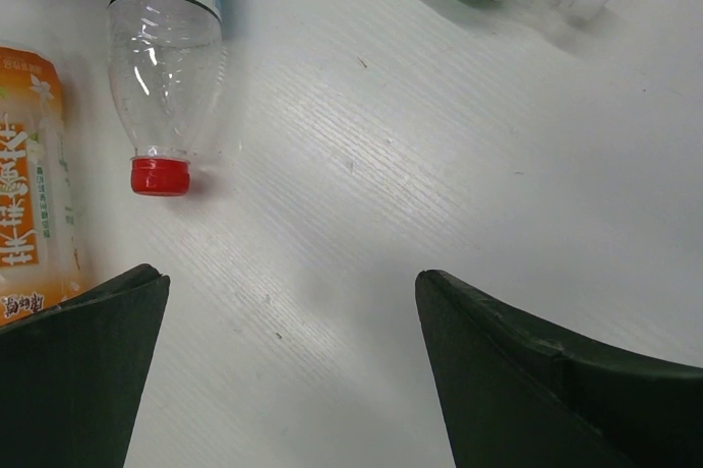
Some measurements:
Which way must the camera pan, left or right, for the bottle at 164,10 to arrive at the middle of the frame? Left.
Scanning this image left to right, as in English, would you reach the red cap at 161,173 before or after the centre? Before.
